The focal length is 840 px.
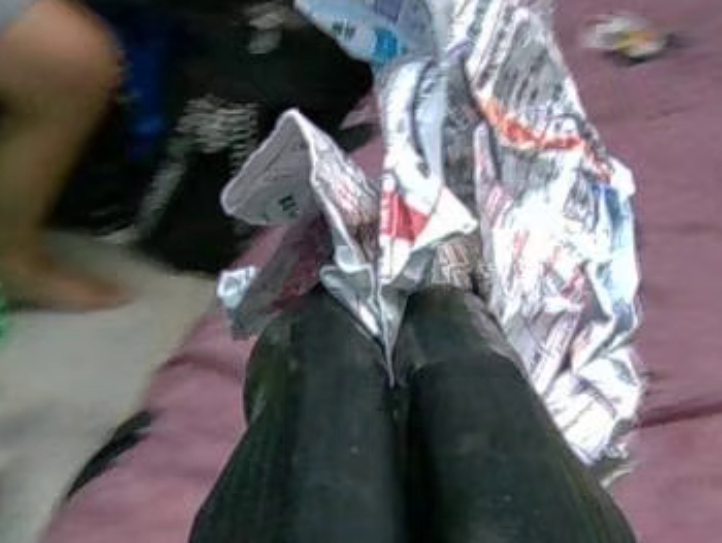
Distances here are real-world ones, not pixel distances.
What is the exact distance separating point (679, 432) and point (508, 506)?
55.5 centimetres

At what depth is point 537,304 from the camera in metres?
0.131

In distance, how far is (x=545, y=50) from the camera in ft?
0.455

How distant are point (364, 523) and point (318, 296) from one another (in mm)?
30

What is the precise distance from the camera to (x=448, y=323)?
81 mm

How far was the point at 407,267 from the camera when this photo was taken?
0.091 meters

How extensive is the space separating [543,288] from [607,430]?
2.5cm

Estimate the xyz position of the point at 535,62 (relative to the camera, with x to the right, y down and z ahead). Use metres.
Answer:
(0.028, -0.033, 0.136)

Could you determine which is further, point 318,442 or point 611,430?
point 611,430

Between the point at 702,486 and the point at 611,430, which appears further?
the point at 702,486

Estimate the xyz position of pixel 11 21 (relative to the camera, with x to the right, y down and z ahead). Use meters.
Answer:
(-0.386, -0.275, 0.905)

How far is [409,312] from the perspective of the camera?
8.5cm

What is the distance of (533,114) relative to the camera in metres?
0.136

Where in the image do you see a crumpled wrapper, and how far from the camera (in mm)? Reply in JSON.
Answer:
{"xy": [483, 135], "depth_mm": 125}

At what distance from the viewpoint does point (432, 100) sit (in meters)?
0.116

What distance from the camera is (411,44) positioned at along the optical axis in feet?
0.393

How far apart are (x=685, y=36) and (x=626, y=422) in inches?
42.25
